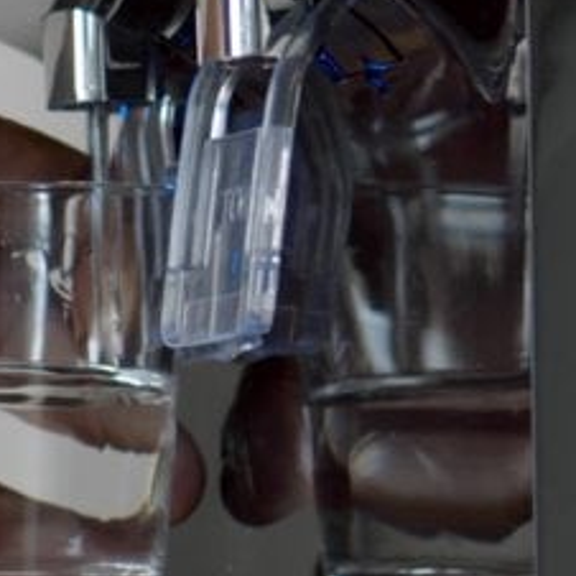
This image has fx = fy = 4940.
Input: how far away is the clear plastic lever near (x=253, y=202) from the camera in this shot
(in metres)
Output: 0.957 m
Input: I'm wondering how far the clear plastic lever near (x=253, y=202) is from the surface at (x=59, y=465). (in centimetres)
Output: 6.9 cm
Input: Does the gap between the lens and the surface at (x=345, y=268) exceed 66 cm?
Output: yes
